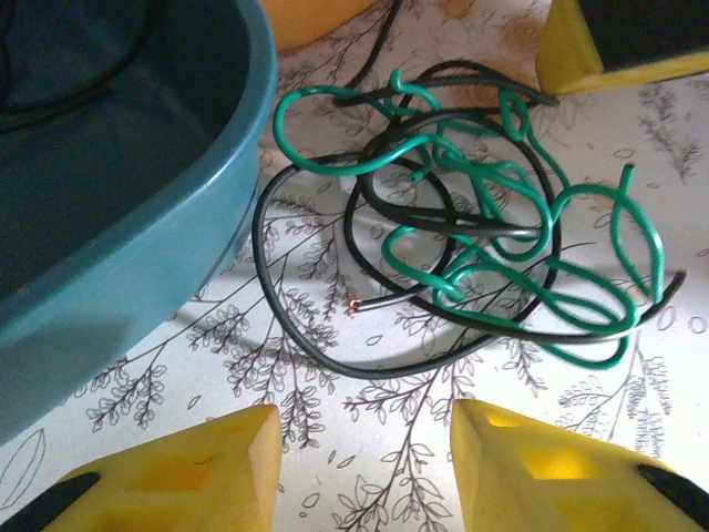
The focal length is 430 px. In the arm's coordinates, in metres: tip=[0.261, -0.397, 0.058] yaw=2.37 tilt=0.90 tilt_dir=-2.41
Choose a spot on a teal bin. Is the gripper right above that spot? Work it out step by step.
Teal bin: at (133, 222)
Where the gripper would land: (354, 438)
Offset right in the picture ≈ -0.045 m
Offset up in the picture ≈ 0.032 m
Picture right, in the arm's axes = (cos(yaw), sin(yaw)) = (cos(2.37), sin(2.37)) = (-0.717, 0.697)
Picture up, in the arm's axes = (-sin(yaw), cos(yaw)) = (-0.697, -0.717)
Move = offset right · picture right + offset up · picture up = -0.045 · (-0.717, 0.697) + 0.032 · (-0.697, -0.717) = (0.010, -0.054) m
New position = tip + move = (0.261, -0.397) + (0.010, -0.054) = (0.271, -0.451) m
Distance to move = √(0.010² + (-0.054)²) = 0.055 m
Lined up (within 0.02 m)? 0.055 ≥ 0.02, so no
